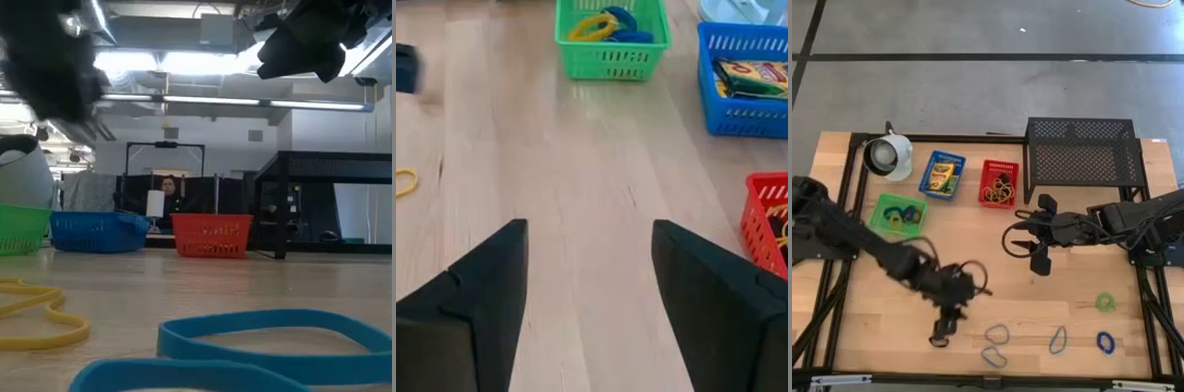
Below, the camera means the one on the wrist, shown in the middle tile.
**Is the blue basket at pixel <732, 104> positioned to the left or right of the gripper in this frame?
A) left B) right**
B) right

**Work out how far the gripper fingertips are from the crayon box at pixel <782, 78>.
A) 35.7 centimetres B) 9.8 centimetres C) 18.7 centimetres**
A) 35.7 centimetres

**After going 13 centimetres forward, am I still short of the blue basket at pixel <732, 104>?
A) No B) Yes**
B) Yes

